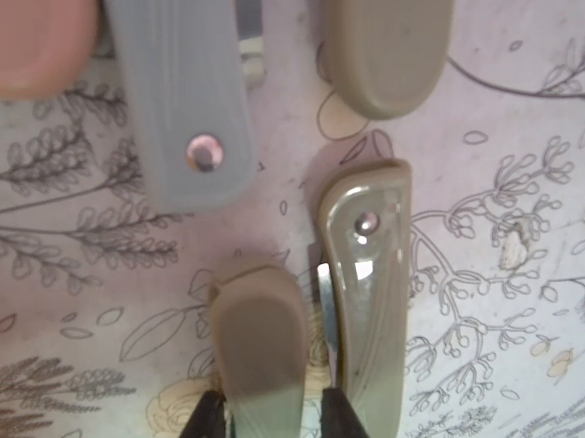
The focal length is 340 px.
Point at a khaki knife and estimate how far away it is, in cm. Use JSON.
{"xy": [258, 330], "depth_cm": 7.8}
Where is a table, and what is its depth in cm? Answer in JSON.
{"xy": [579, 341], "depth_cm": 12.9}
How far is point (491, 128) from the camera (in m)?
0.08
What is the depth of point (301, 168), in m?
0.07
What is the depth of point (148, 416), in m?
0.09
